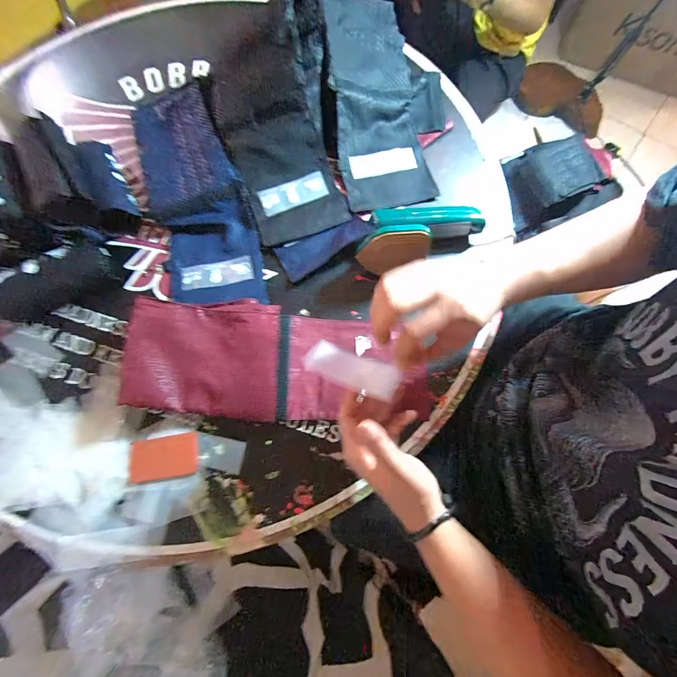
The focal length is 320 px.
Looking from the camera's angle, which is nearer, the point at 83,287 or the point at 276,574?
the point at 83,287

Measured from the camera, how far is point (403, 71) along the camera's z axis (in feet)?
1.761

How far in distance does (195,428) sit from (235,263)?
0.242 m

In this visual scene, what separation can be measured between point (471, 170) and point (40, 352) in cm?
71.2

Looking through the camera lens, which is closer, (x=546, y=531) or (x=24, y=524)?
(x=546, y=531)

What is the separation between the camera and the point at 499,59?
1023mm

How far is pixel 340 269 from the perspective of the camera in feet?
1.560

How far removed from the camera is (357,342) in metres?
0.452

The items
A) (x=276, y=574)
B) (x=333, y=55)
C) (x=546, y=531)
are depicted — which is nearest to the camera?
(x=546, y=531)

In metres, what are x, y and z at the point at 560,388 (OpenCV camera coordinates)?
(0.237, 0.053, 0.343)

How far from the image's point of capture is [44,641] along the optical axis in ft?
1.855

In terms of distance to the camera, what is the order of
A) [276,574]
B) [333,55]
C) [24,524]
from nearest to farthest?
[24,524]
[333,55]
[276,574]

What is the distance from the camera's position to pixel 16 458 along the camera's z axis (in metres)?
0.418

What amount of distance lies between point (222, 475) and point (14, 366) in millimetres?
337

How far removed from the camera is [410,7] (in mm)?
875

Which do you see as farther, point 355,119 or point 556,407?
point 355,119

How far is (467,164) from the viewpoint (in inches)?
21.05

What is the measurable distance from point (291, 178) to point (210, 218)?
0.140 metres

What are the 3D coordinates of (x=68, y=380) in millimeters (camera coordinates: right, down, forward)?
(-375, 59, 446)

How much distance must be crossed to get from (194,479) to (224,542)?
0.277 ft

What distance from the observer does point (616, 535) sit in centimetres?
22.7

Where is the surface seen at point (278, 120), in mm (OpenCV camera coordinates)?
(-89, -325, 478)

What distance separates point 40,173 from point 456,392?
2.037 ft
